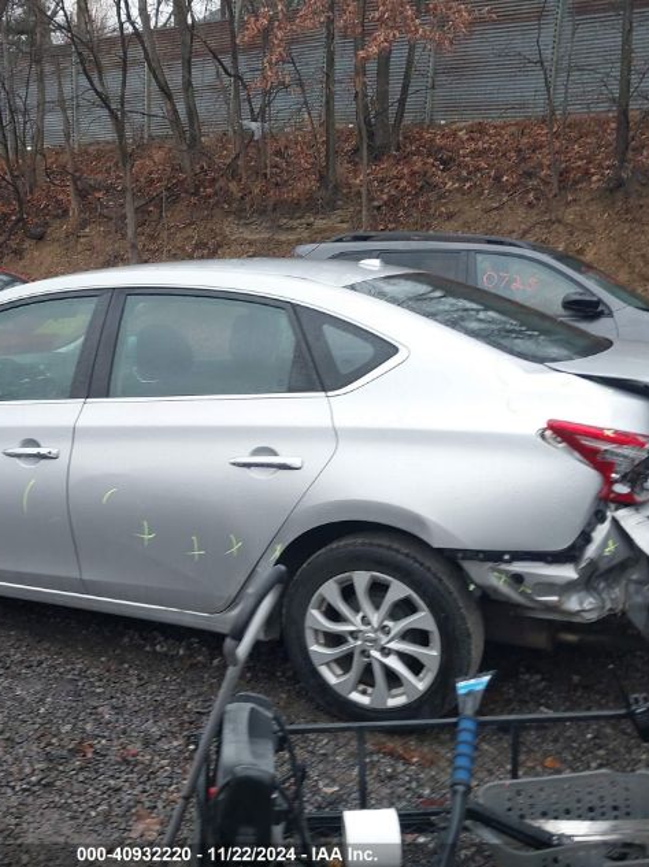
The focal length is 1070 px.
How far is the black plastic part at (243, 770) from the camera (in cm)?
231.1
